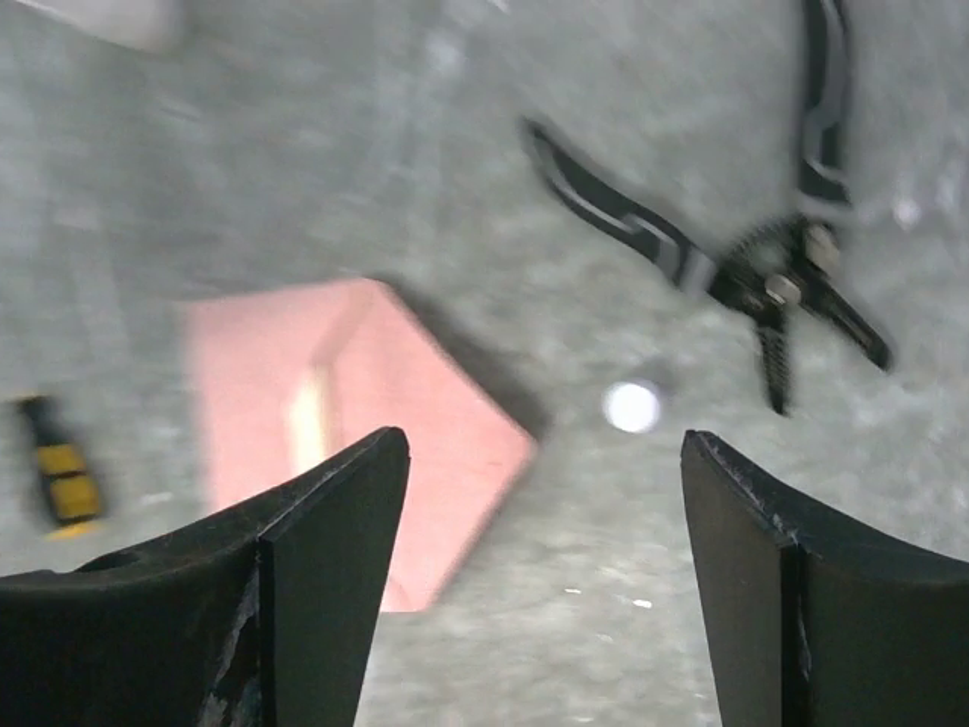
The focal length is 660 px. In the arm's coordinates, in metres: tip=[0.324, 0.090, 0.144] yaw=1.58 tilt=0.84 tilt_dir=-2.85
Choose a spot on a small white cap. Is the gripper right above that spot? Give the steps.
Small white cap: at (632, 400)
Going straight down, the gripper lands at: (655, 380)
Offset right in the image: about -0.006 m
Offset up in the image: about -0.007 m
Image right, in the arm's axes = (cos(yaw), sin(yaw)) = (cos(1.58), sin(1.58)) = (-0.009, 1.000)
Image up, in the arm's axes = (-sin(yaw), cos(yaw)) = (-1.000, -0.009)
Move = offset right * image right + offset up * image up = -0.006 * (-0.009, 1.000) + (-0.007) * (-1.000, -0.009) = (0.007, -0.006) m
Target = tip + move = (0.324, 0.090) + (0.007, -0.006) = (0.331, 0.084) m
Distance to move = sqrt(0.007^2 + (-0.006)^2) = 0.009 m
Lined up (within 0.02 m)? 0.009 < 0.02, so yes
